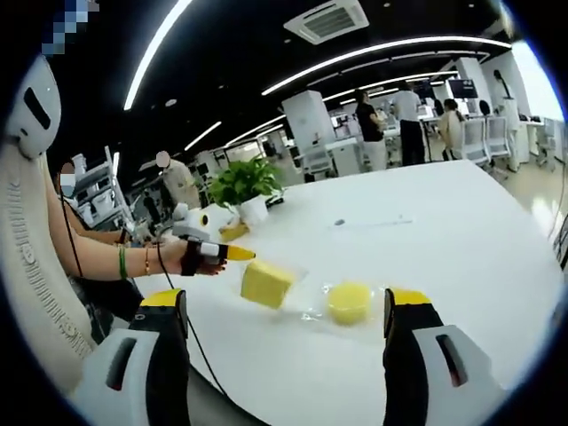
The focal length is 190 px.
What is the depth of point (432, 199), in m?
0.507
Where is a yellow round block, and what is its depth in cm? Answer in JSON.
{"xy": [349, 301], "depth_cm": 28.4}
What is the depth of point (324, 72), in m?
4.120
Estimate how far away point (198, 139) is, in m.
4.814
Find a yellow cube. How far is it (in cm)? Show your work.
Position in the image: (266, 284)
Endpoints: (243, 275), (287, 293)
Span in pixels = sqrt((287 - 243)**2 + (293 - 275)**2) = 48 px
Real span ~ 8.1 cm
Distance from the camera = focal length * real span / span in pixels = 190 * 8.1 / 48 = 32.1 cm
